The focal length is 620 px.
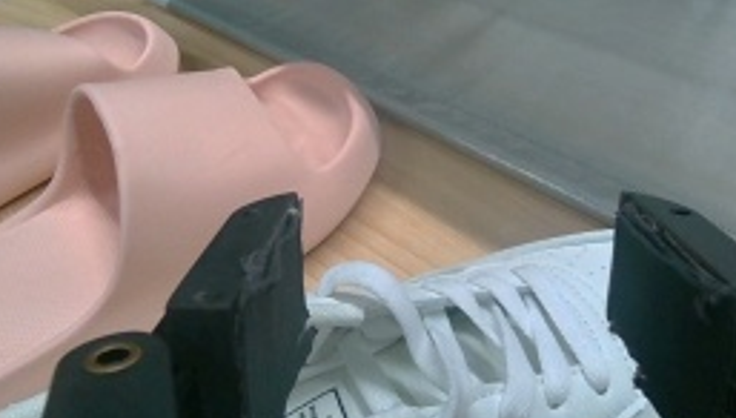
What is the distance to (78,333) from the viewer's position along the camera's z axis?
24.4 cm

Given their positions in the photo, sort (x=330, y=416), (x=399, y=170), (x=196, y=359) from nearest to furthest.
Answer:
(x=196, y=359) → (x=330, y=416) → (x=399, y=170)

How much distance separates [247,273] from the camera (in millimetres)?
79

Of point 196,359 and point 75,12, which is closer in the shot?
point 196,359

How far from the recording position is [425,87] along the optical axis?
0.374 metres

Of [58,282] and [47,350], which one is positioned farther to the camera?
[58,282]

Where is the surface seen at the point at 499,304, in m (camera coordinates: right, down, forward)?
(0.038, 0.027, 0.177)

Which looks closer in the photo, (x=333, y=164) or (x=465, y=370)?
(x=465, y=370)

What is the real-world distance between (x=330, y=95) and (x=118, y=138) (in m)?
0.116

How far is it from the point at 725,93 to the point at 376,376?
286 millimetres

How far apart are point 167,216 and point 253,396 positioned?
18.0 cm

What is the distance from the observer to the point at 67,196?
293 millimetres

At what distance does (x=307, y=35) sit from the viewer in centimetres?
42.6

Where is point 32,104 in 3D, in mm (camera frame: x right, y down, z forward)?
(-172, -54, 331)

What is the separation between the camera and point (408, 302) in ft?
0.517

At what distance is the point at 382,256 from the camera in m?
0.292

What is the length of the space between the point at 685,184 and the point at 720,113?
0.212 feet

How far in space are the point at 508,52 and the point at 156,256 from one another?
0.253 meters

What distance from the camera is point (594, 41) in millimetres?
390

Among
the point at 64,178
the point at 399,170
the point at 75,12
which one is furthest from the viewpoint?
the point at 75,12

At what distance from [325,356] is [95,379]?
13.2 cm

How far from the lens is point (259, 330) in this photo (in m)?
0.078

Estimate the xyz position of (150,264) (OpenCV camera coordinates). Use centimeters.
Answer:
(-8.4, 2.2, 24.6)
